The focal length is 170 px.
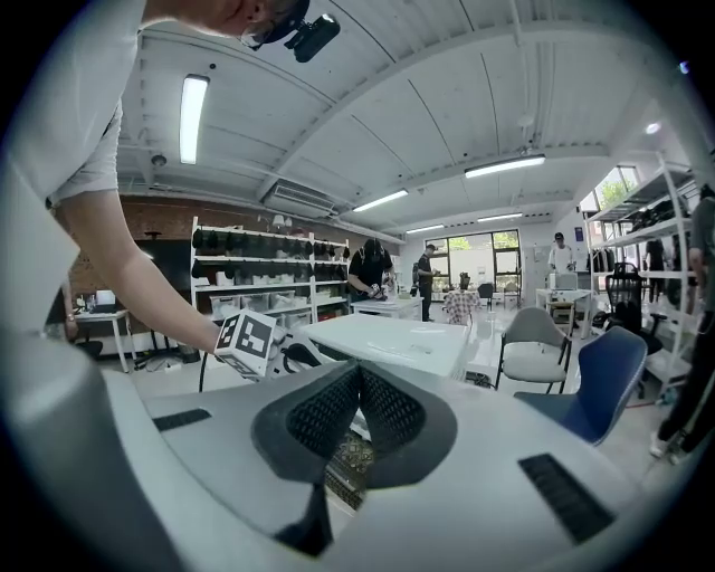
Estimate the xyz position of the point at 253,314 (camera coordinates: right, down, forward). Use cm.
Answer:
(-17.4, 5.8, 24.2)

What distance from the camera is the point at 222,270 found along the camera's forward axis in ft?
7.856

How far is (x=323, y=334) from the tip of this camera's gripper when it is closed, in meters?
0.374

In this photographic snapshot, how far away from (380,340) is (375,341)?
0.52 inches

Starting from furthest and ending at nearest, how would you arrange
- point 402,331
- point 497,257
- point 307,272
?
1. point 497,257
2. point 307,272
3. point 402,331

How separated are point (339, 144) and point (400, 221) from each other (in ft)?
11.780

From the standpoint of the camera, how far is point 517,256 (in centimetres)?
448.2

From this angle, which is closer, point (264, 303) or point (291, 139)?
point (291, 139)

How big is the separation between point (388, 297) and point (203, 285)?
279.9cm

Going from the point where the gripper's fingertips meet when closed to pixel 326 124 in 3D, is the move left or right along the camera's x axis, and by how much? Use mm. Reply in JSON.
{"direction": "left", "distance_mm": 376}

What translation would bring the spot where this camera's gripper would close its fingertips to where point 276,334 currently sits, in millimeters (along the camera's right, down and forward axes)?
(-141, 45, 163)

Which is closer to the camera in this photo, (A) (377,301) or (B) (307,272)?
(A) (377,301)

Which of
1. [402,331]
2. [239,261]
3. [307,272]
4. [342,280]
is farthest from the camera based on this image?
[342,280]

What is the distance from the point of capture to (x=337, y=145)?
2.081 metres

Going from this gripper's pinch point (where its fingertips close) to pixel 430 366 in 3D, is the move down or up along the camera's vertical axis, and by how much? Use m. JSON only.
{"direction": "down", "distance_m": 0.090}

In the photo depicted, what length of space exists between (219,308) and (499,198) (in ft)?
20.592

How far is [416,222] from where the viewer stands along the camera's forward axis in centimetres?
498.8

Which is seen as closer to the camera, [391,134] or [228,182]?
[391,134]

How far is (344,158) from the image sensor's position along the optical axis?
7.797ft

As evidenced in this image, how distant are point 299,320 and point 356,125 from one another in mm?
3347

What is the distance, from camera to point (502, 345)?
1046 millimetres

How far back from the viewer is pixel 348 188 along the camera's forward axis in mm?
3355

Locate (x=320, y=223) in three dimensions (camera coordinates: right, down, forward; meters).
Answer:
(-1.088, -1.447, 4.304)

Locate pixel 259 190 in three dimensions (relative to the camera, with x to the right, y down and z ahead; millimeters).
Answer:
(-2030, -1764, 2867)

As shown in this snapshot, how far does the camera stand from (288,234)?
3128 millimetres

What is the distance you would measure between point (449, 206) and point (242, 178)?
4.934 m

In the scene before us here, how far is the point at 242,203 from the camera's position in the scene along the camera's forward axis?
2.830m
